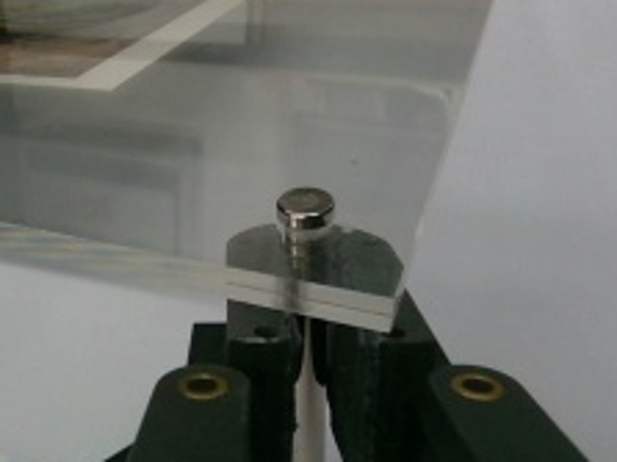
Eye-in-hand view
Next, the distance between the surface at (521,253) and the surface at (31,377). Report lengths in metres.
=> 0.133
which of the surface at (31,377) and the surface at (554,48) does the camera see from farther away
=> surface at (554,48)
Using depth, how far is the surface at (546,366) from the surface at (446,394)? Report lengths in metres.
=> 0.082
